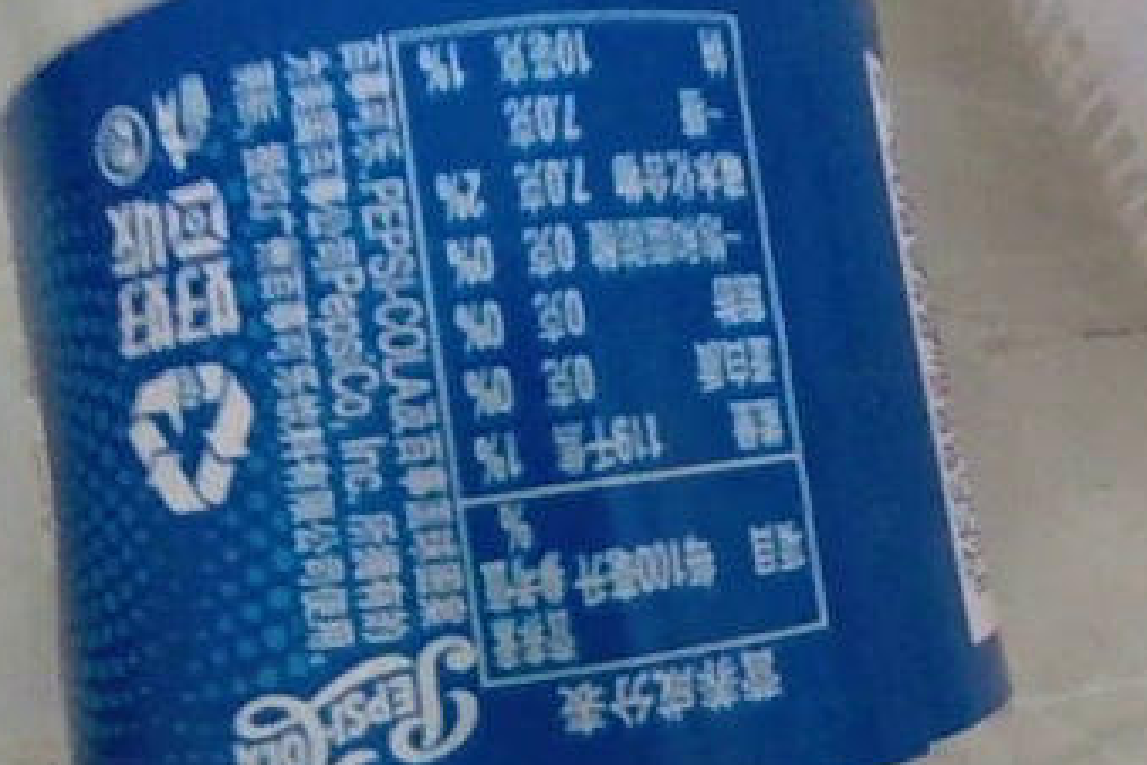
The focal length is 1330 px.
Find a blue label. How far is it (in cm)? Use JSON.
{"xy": [512, 489], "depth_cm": 6.2}
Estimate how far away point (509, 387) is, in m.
0.062
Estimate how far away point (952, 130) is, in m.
0.123
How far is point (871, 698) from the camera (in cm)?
6.5
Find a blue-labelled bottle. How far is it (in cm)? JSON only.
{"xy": [532, 658], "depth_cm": 6.1}
